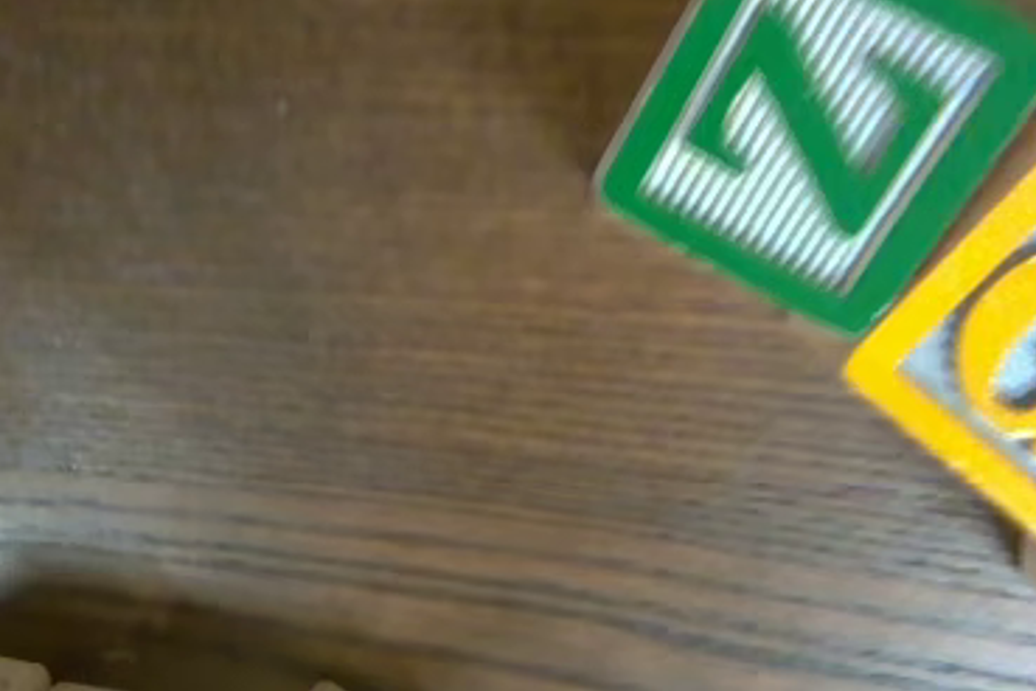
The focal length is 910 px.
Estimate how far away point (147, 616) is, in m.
0.15
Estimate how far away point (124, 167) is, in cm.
13.0
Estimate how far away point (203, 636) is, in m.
0.15
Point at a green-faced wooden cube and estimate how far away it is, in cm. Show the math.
Location: (852, 80)
Endpoints: (674, 34), (968, 199)
Apparent size = sqrt((968 - 674)^2 + (199 - 34)^2) = 337 px
Actual size: about 3.1 cm
Distance = focal length * actual size / apparent size = 910 * 3.1 / 337 = 8.4 cm
